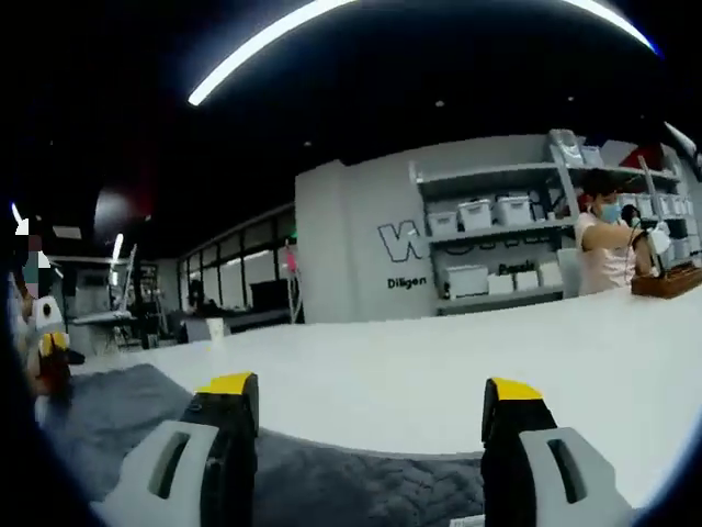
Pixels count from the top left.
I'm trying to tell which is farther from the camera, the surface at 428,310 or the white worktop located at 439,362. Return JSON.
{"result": "surface at 428,310"}

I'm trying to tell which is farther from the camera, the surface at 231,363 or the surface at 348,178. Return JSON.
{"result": "surface at 348,178"}

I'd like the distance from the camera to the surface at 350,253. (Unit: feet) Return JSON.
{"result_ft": 9.5}

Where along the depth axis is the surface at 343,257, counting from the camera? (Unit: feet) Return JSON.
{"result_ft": 9.2}

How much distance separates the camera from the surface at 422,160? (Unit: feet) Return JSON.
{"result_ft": 8.8}

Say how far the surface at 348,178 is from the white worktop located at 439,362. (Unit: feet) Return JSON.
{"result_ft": 10.1}

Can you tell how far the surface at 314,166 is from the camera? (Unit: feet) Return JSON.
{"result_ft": 9.9}

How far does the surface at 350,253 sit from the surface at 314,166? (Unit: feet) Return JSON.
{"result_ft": 4.6}

